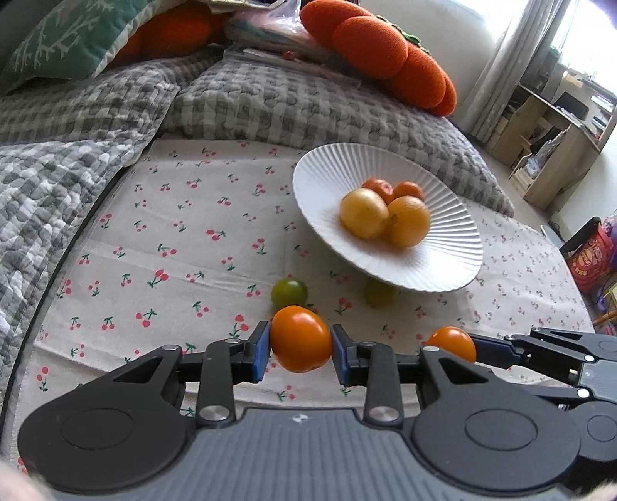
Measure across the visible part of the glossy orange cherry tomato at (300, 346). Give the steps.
Physical span: about 3.3 cm
Endpoints: (300, 306), (300, 373)
Span in the image = 373 - 306 = 67 px
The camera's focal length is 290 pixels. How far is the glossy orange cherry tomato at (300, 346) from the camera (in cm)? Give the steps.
Depth = focal length * physical span / span in the image = 290 * 3.3 / 67 = 14.3 cm
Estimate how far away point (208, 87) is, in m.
0.31
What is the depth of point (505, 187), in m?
1.52
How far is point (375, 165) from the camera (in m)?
0.33
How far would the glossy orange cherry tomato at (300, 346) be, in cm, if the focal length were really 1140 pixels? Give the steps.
Depth = focal length * physical span / span in the image = 1140 * 3.3 / 67 = 56.1 cm
